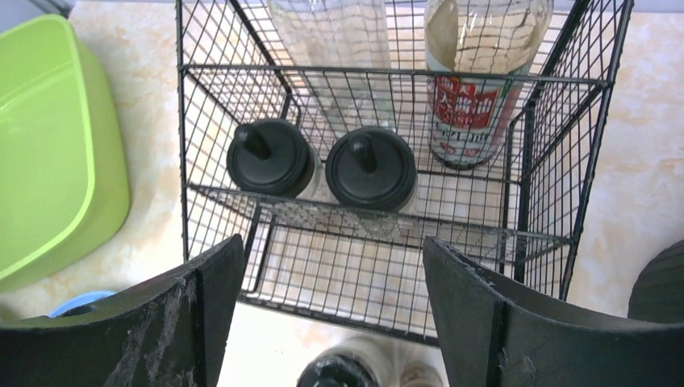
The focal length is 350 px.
Please tell me the depth of the spot at (444, 118) as seen from the camera. Measure in metres. Leave out the unit.
0.247

Is it more than 0.2 m from the camera to the spot at (311, 276)?
Yes

Is the spot at (392, 347) nearer than 0.8 m to the camera or not?
Yes

How much distance separates the camera from the spot at (523, 52)? Measure in metres. Leave out the unit.
0.180

How far is the spot at (31, 72) from me, looking through this camera? Measure in metres. Leave out the unit.
0.530

Give me the range from the camera to the spot at (649, 20). Measure in metres. Leave out the unit.
0.370

distance camera the spot at (419, 258)
Measure in metres. Leave out the unit.
0.351

